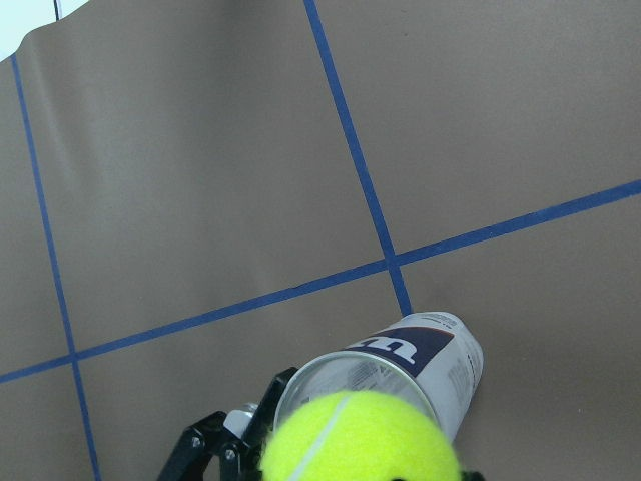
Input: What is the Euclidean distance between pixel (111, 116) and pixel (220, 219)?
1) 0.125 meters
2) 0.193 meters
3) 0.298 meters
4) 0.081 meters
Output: 2)
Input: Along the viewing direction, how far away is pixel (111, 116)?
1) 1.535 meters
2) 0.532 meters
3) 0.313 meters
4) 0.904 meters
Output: 2)
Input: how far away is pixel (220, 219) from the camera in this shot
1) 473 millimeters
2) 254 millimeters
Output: 1)
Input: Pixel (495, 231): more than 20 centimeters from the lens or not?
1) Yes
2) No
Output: 1)
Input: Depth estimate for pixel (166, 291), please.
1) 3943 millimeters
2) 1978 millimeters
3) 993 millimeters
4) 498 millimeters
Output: 4)
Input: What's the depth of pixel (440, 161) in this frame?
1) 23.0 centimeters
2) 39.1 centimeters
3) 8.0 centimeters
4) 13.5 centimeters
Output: 2)
